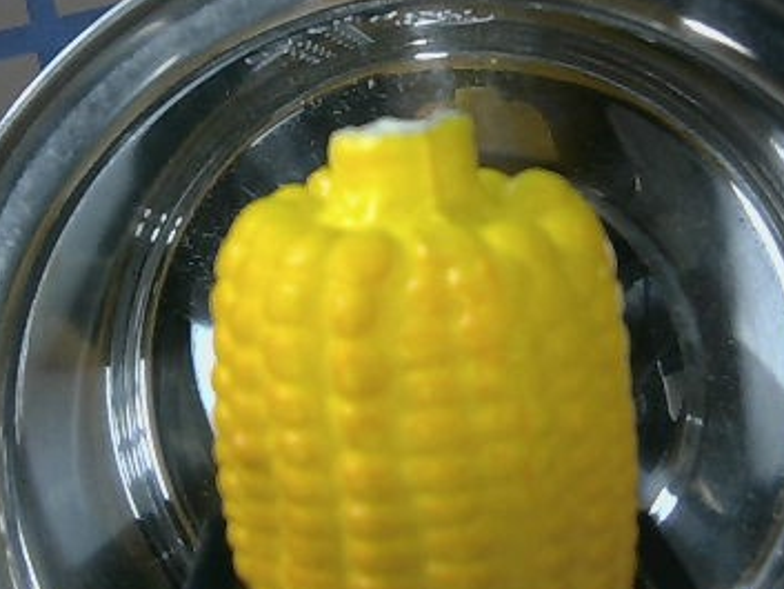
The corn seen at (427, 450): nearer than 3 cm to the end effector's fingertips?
Nope.

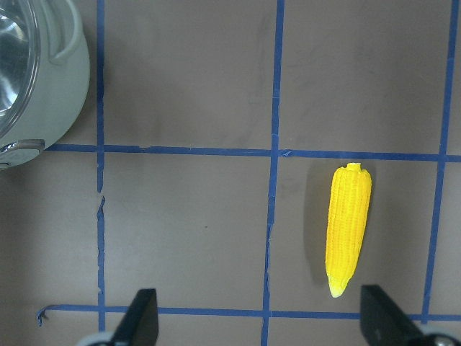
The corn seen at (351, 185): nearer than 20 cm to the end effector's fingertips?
Nope.

